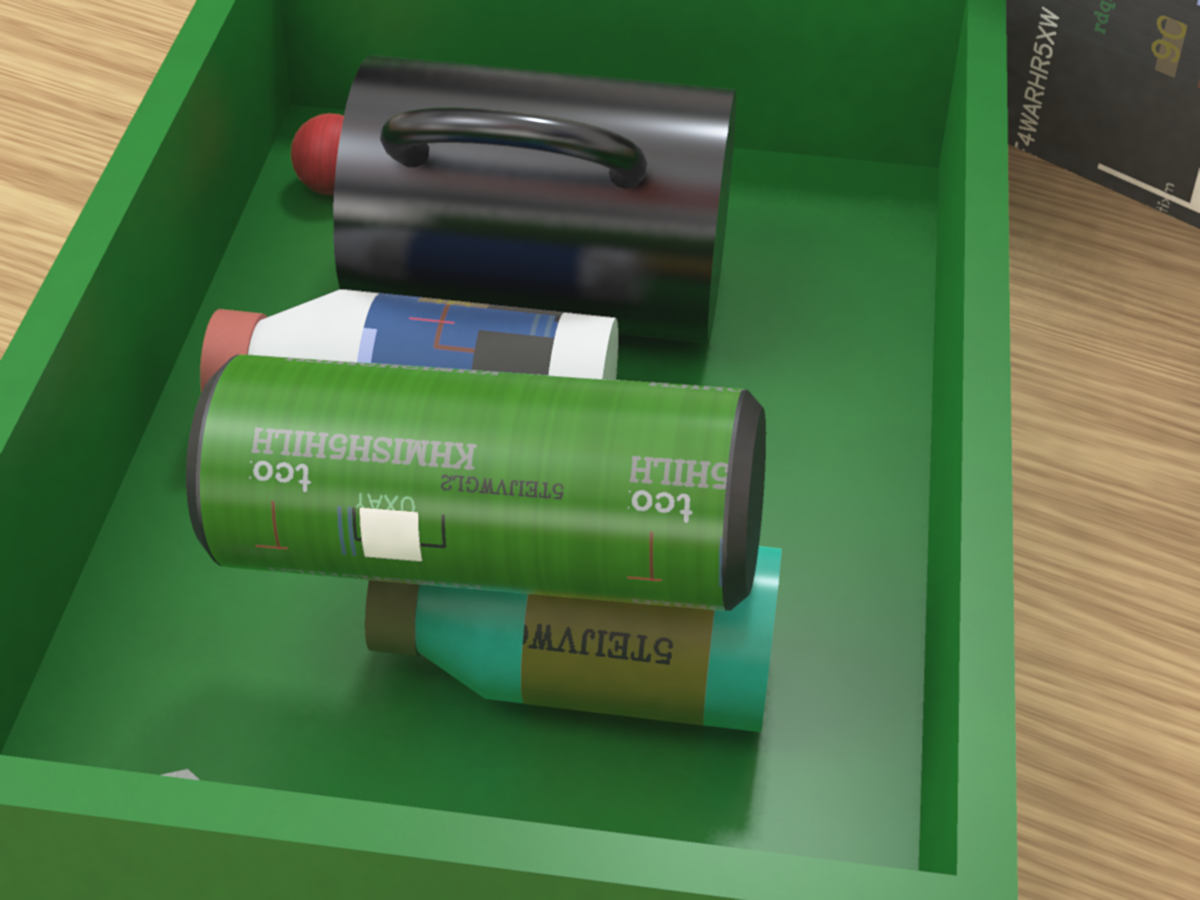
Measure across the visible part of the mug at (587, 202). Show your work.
Actual size ≈ 11.6 cm
Opposite edges: (335, 177), (726, 216)
Apparent size = √((726 - 335)² + (216 - 177)²) = 393 px
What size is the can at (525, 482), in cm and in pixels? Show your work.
Actual size ≈ 13.6 cm
Opposite edges: (187, 454), (762, 502)
Apparent size = √((762 - 187)² + (502 - 454)²) = 577 px
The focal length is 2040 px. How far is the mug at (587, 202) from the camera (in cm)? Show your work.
Distance from the camera = focal length × actual size / apparent size = 2040 × 11.6 / 393 = 60.2 cm
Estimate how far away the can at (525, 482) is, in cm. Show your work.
Distance from the camera = focal length × actual size / apparent size = 2040 × 13.6 / 577 = 48.1 cm
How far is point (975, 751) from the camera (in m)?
0.44
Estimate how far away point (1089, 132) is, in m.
0.71
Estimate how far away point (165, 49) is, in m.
0.78
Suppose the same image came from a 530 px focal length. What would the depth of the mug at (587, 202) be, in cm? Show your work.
Distance from the camera = focal length × actual size / apparent size = 530 × 11.6 / 393 = 15.6 cm
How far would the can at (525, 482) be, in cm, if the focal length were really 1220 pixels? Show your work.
Distance from the camera = focal length × actual size / apparent size = 1220 × 13.6 / 577 = 28.8 cm
